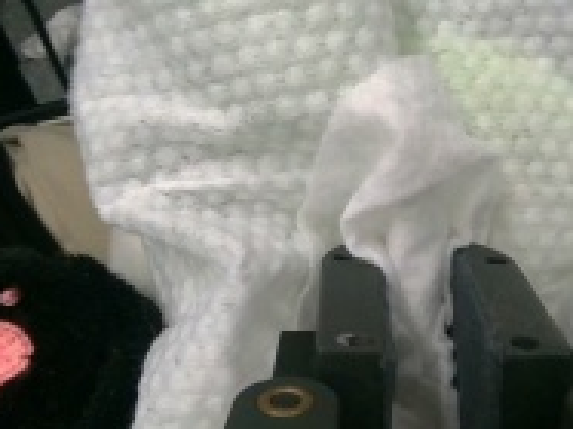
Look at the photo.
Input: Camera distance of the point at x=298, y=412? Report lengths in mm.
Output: 70 millimetres
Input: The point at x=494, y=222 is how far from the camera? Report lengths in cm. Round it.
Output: 14 centimetres
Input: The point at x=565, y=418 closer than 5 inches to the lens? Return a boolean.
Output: true
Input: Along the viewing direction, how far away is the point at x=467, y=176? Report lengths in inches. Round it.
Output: 5 inches
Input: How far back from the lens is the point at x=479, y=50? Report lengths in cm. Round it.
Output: 15 centimetres
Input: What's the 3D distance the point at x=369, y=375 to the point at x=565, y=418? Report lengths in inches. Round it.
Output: 1 inch
